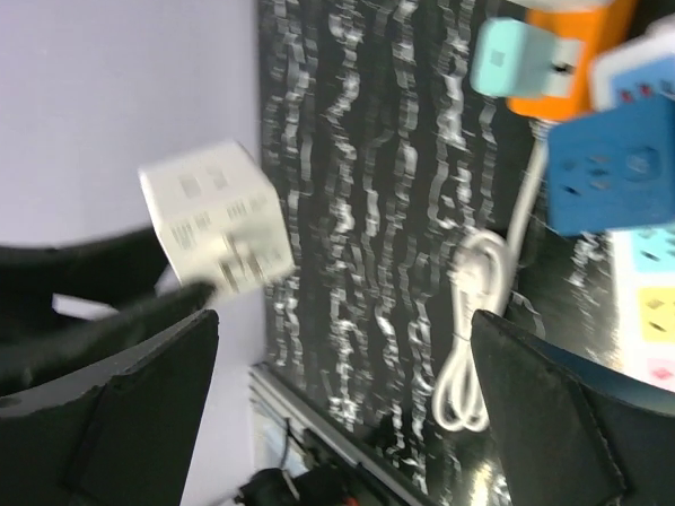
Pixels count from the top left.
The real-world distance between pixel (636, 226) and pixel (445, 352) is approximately 25.9 cm.
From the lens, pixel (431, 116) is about 41.3 cm away.
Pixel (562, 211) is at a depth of 23.0 cm.
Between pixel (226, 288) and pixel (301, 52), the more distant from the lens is pixel (301, 52).
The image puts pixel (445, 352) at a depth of 43.3 cm.
